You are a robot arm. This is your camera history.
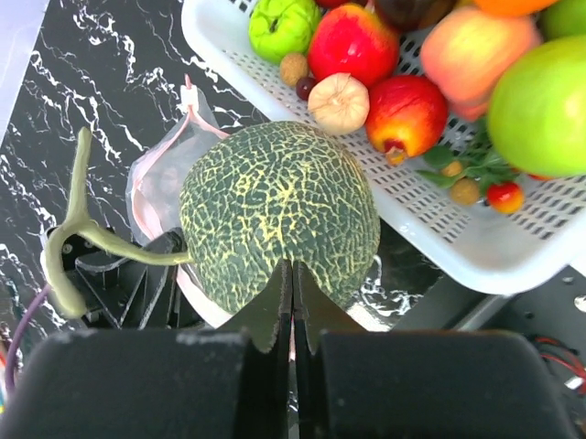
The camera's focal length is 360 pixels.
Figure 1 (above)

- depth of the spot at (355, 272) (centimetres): 18
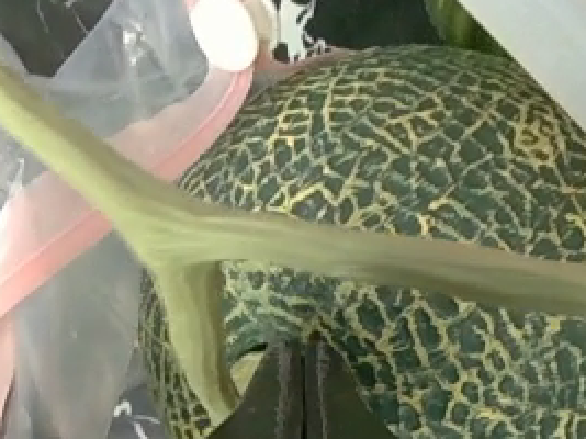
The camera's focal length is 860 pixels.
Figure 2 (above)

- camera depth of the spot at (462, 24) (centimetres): 23
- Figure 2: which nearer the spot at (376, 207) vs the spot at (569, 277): spot at (569, 277)
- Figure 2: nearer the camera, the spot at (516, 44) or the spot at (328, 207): spot at (516, 44)
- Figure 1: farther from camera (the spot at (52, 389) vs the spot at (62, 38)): spot at (62, 38)
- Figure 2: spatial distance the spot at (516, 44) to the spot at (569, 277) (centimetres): 4
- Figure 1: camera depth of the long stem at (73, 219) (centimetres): 16
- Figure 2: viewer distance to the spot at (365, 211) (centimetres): 14
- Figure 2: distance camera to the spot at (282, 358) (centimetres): 13
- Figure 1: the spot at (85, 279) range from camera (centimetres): 27
